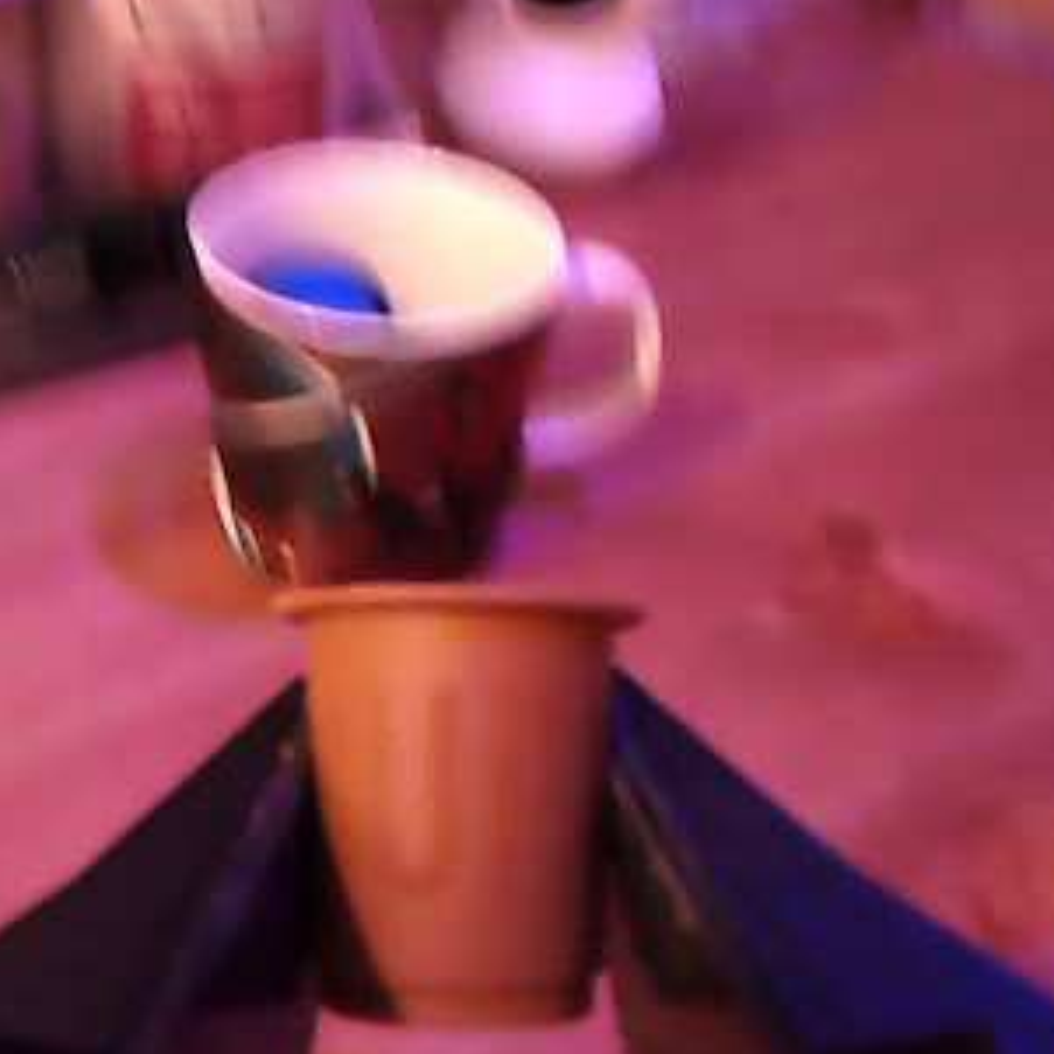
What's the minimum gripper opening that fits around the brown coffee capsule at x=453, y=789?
1.9cm
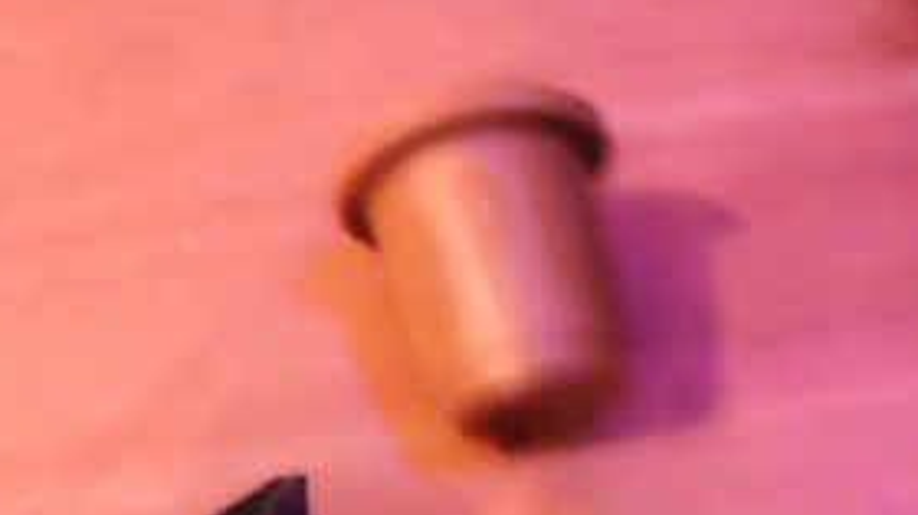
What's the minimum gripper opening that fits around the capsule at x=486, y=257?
2.3cm
